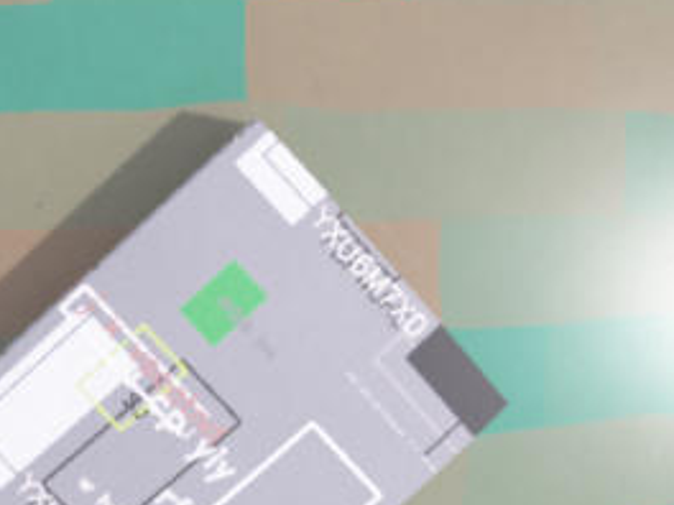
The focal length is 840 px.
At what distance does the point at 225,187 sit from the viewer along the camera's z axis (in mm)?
241

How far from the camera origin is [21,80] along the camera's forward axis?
0.251m

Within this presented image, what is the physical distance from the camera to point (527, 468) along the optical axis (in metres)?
0.289

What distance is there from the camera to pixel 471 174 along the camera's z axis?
0.279m
